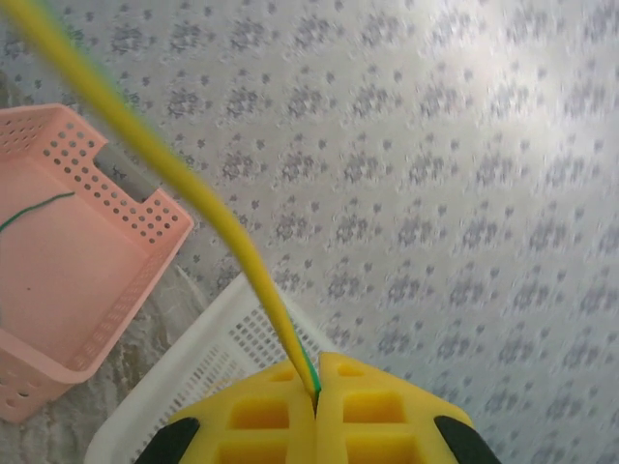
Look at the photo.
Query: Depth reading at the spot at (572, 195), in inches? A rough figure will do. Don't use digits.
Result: nineteen inches
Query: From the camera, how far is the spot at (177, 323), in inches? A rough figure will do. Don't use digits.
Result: nineteen inches
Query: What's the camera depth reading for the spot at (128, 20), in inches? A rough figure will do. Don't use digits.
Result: twenty inches
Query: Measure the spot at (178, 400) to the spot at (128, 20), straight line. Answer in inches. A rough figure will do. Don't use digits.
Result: twenty inches
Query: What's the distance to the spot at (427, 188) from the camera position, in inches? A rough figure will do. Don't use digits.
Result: twenty inches
